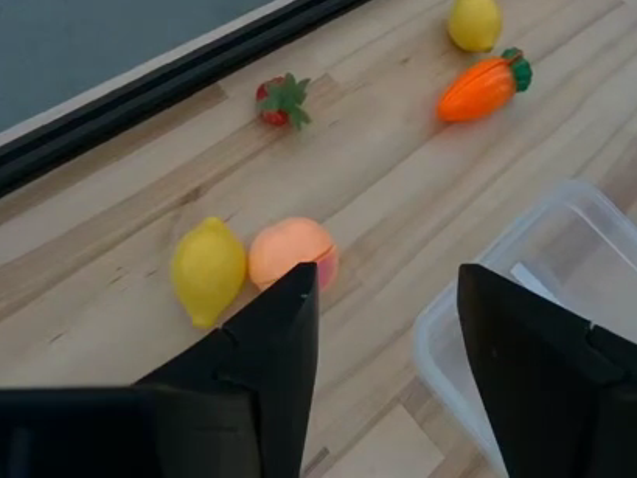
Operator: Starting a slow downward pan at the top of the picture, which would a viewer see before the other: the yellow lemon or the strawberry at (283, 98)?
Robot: the strawberry
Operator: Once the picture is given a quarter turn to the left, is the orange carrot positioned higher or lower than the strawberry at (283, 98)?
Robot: higher
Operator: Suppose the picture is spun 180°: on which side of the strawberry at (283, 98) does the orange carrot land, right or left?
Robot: left
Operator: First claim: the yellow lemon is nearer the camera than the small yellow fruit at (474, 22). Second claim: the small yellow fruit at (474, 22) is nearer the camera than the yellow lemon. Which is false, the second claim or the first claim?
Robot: the second claim
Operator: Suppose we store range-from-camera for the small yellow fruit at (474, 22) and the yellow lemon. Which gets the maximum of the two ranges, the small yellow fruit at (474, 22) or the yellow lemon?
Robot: the small yellow fruit
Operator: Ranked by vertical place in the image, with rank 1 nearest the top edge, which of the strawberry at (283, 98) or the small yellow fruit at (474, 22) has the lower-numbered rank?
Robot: the small yellow fruit
